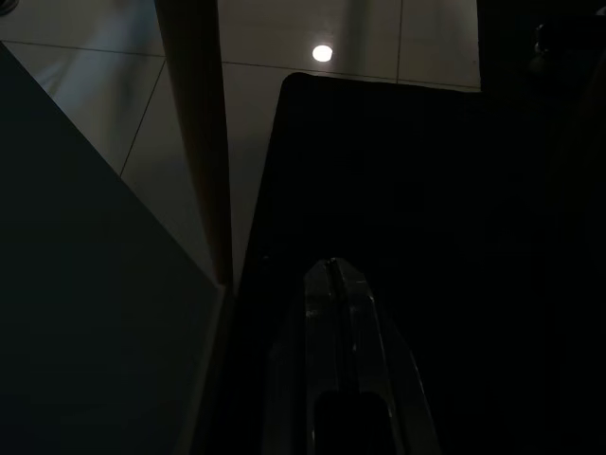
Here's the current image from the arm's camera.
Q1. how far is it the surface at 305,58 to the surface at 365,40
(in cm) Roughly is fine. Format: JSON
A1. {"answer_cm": 17}

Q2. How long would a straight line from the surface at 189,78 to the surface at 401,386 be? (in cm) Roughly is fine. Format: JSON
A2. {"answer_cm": 36}

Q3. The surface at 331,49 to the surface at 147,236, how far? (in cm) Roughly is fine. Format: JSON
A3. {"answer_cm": 79}

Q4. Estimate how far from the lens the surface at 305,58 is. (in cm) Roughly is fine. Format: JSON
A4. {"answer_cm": 98}

